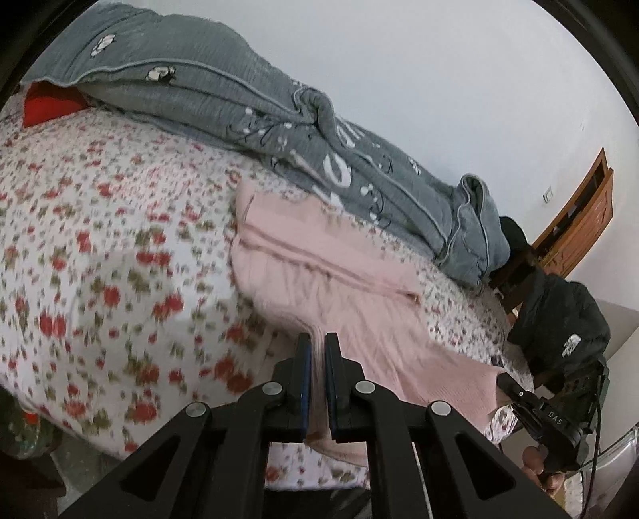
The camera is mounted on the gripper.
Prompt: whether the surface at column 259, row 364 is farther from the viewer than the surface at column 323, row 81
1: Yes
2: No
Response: 2

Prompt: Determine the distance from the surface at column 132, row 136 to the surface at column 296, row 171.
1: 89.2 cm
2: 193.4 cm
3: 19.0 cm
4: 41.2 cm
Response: 4

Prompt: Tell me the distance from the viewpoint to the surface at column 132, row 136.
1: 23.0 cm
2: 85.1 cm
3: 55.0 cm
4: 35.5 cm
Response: 4

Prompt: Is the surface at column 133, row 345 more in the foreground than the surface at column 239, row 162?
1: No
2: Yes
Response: 2

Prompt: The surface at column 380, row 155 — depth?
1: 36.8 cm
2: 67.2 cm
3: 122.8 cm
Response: 2

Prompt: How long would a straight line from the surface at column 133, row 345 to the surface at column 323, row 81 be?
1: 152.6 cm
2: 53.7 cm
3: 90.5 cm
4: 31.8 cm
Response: 3

